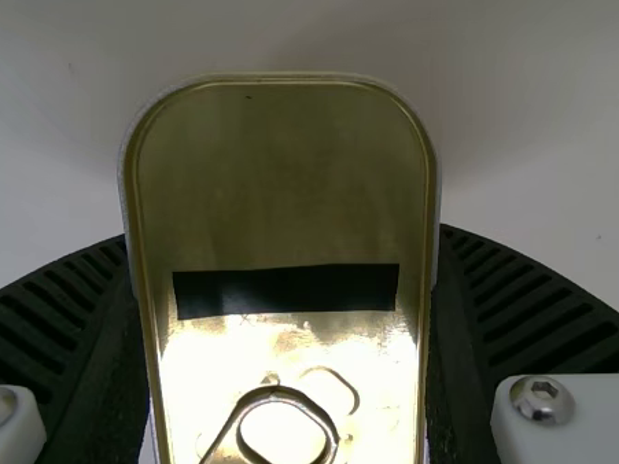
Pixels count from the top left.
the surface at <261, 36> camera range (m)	0.146
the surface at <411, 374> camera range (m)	0.104
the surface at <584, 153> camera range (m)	0.154
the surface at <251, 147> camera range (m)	0.093
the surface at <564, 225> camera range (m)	0.161
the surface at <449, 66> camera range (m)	0.147
